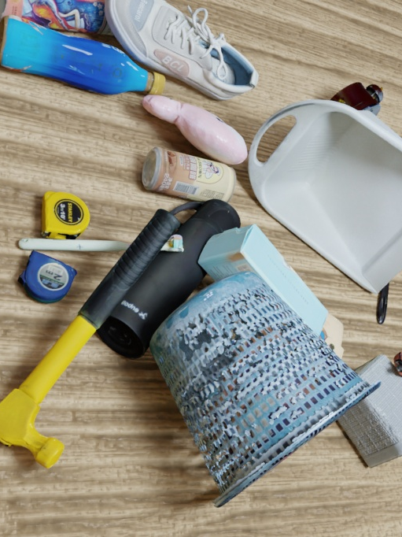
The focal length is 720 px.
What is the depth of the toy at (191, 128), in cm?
99.3
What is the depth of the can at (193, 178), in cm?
97.1
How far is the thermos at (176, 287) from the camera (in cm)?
90.0
